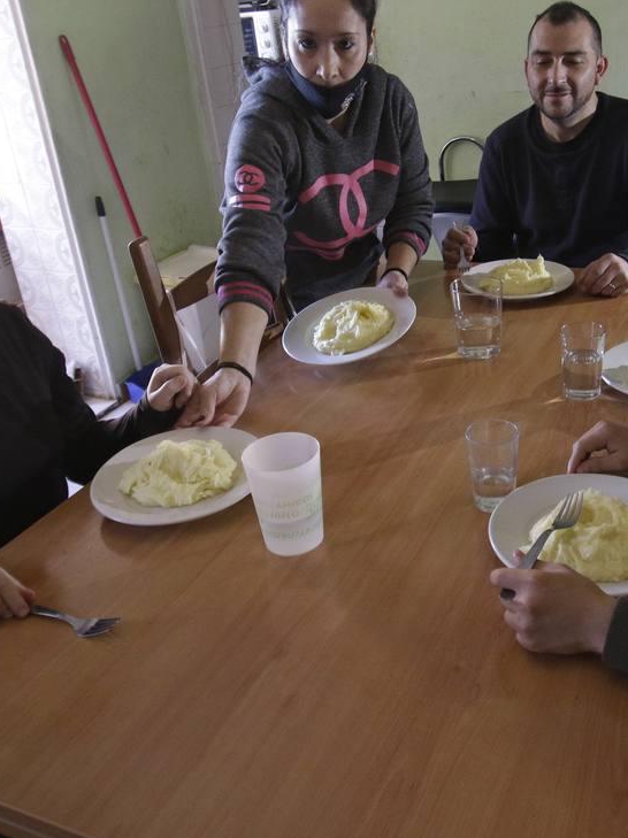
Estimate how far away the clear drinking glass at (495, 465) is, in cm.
112.2
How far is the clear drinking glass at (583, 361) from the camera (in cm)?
140.9
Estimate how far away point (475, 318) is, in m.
1.589
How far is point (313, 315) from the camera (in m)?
1.731
